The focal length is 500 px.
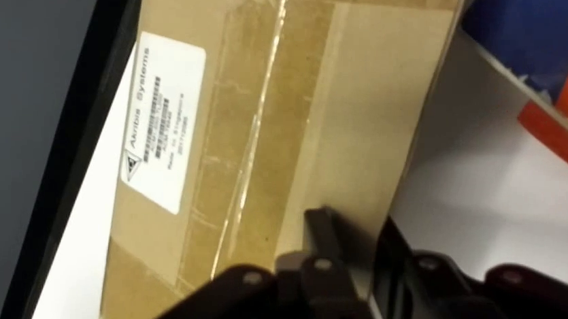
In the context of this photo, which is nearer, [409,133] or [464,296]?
[464,296]

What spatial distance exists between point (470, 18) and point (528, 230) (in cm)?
8.7

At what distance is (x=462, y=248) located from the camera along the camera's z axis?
21.2 centimetres

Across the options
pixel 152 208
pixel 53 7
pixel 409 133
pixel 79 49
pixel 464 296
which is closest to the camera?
pixel 464 296

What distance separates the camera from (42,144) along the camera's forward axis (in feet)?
5.844

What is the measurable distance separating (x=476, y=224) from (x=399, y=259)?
0.089 meters

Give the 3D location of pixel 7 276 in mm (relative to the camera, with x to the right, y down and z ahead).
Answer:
(-1149, 485, 1982)

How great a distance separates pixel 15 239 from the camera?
1.913 m

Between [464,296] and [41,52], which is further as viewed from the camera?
[41,52]

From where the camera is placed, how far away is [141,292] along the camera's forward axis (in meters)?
0.229

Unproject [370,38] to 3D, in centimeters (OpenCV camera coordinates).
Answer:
(2.5, -3.5, 15.0)

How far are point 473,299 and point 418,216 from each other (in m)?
0.117

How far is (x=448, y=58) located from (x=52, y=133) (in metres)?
1.827

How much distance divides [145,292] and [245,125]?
9.9cm

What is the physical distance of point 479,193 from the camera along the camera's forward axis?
207 mm

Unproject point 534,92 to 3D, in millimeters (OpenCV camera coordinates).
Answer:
(74, -19, 154)

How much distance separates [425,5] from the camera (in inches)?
5.48

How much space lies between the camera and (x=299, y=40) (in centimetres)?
16.7

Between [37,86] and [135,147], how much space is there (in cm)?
163.6

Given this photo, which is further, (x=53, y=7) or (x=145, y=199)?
(x=53, y=7)

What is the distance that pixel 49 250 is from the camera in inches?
80.09

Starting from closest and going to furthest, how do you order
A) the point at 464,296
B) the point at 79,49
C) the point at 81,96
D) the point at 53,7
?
1. the point at 464,296
2. the point at 53,7
3. the point at 79,49
4. the point at 81,96

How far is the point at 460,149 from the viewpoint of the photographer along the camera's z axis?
21.1cm
